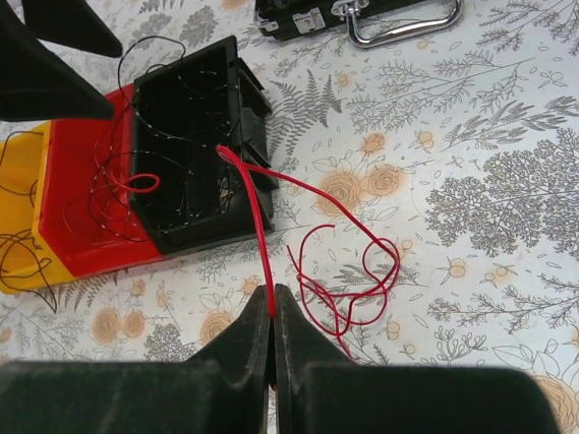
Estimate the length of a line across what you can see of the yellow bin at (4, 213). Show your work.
True span: about 18.3 cm
Edge pixels: (3, 143), (25, 290)
Span in pixels = sqrt((25 - 3)^2 + (290 - 143)^2) = 149 px
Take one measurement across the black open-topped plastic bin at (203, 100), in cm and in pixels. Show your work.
True span: about 18.7 cm
Edge pixels: (198, 249), (202, 49)
Span in pixels = sqrt((202 - 198)^2 + (249 - 49)^2) = 200 px
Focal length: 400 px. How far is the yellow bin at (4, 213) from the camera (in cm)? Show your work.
Distance from the camera = focal length * true span / span in pixels = 400 * 18.3 / 149 = 49.1 cm
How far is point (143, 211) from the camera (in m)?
0.366
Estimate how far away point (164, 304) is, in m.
0.413
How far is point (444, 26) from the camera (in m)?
0.360
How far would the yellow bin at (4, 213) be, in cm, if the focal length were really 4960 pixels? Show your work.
Distance from the camera = focal length * true span / span in pixels = 4960 * 18.3 / 149 = 609.2 cm
